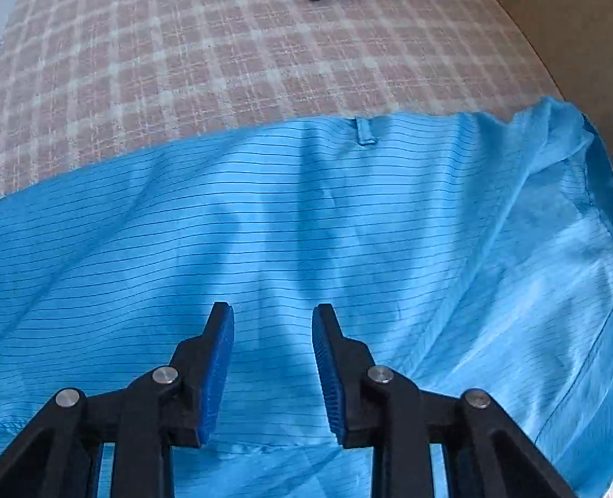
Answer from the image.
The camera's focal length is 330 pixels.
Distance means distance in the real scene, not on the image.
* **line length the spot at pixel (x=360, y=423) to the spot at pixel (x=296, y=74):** 0.23 m.
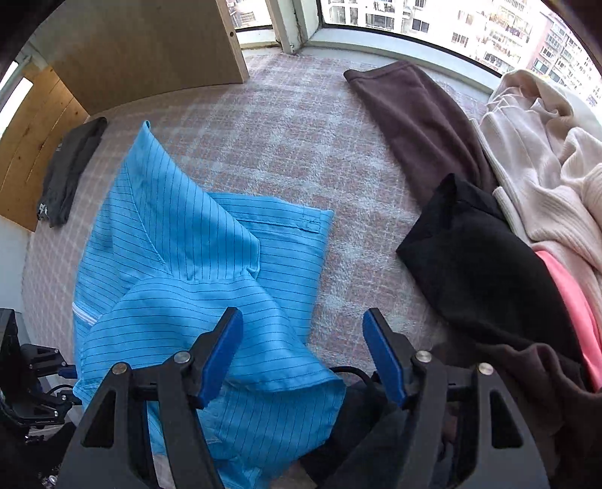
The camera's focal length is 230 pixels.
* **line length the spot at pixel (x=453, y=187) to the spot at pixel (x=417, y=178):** 0.03 m.
